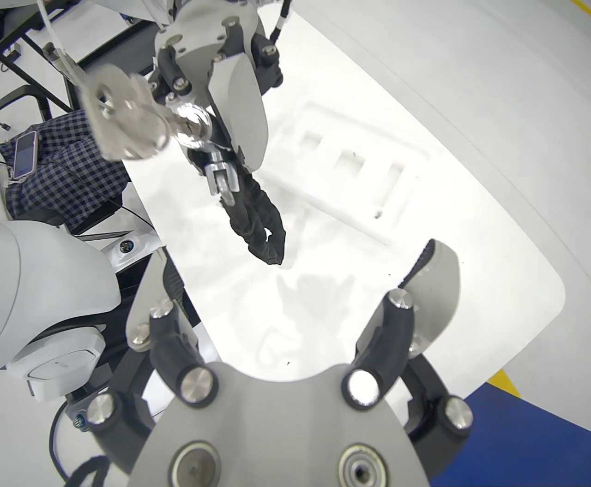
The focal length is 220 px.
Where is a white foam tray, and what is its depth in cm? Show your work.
Pixel: (360, 173)
Edges: (279, 129), (410, 197)
Apparent size = √((410 − 279)² + (197 − 129)²) = 148 px
Actual size ≈ 29.2 cm
Depth = focal length × actual size / apparent size = 220 × 29.2 / 148 = 43.4 cm
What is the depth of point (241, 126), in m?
0.111
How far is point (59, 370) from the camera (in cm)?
37.5
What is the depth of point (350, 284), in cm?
40.3
